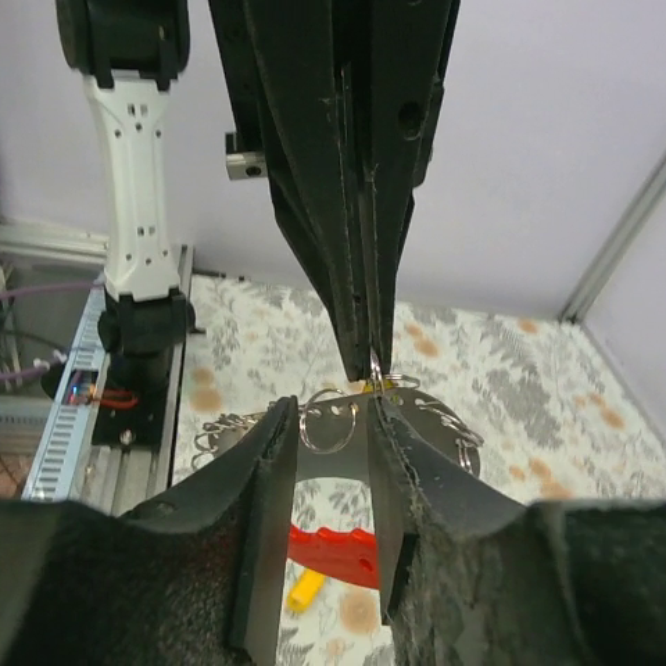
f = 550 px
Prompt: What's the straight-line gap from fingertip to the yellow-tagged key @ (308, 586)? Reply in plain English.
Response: The gap from the gripper tips to the yellow-tagged key @ (308, 586) is around 415 mm.

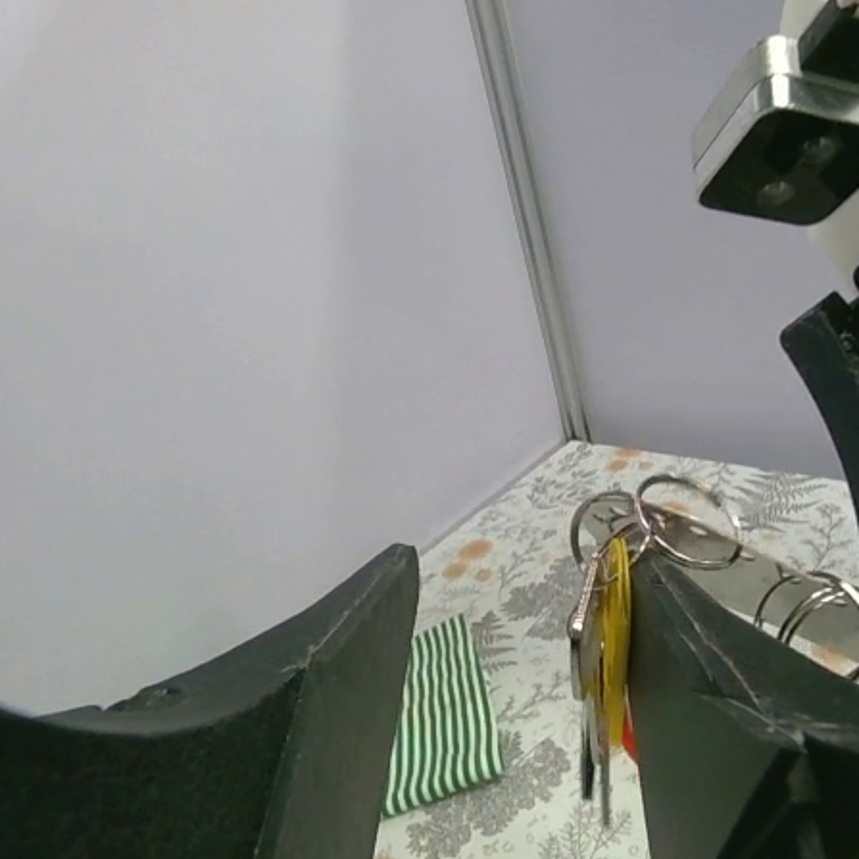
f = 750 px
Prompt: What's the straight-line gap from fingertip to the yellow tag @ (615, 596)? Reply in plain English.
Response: The gap from the gripper tips to the yellow tag @ (615, 596) is around 24 mm.

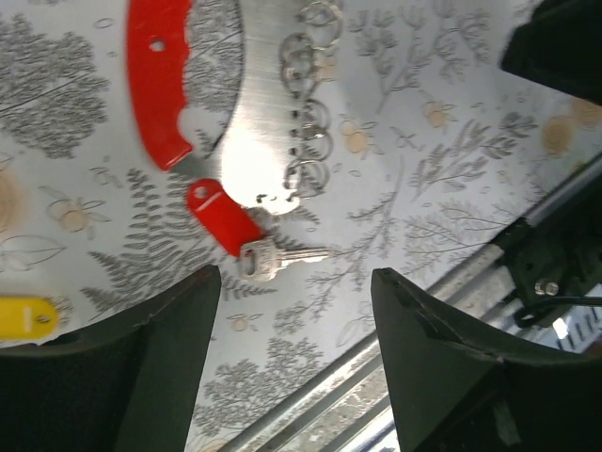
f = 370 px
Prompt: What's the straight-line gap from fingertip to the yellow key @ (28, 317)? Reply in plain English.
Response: The gap from the gripper tips to the yellow key @ (28, 317) is around 129 mm.

